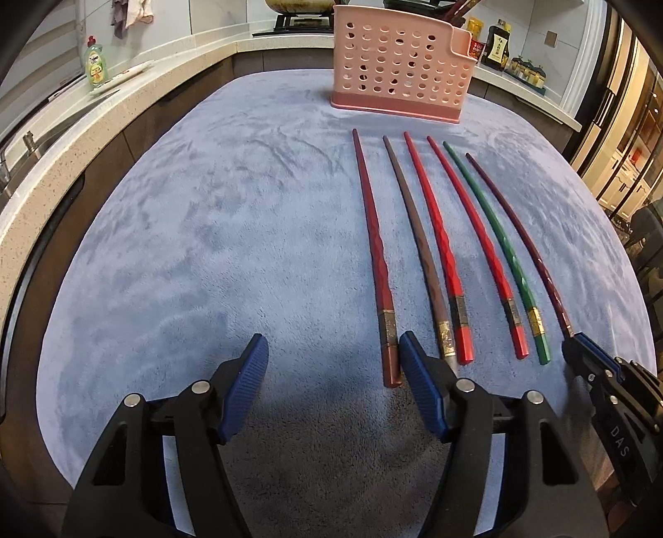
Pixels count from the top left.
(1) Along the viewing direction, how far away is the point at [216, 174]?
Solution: about 7.6 inches
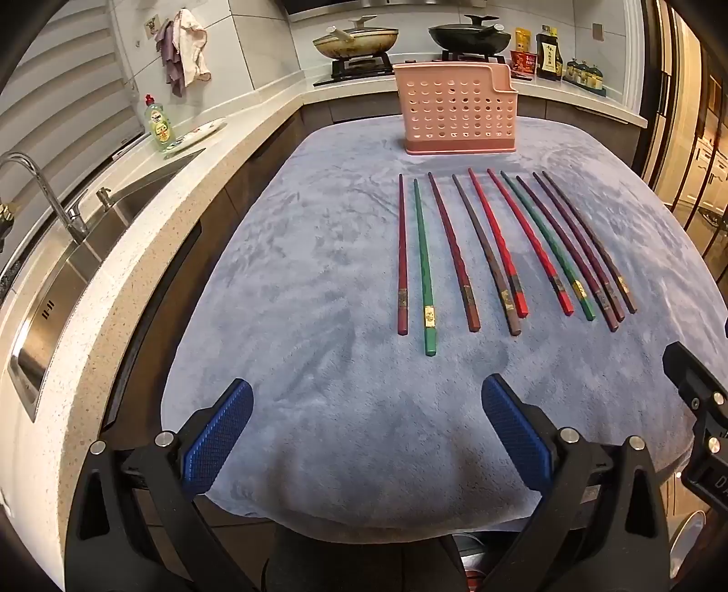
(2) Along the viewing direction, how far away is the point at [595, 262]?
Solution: about 8.0 inches
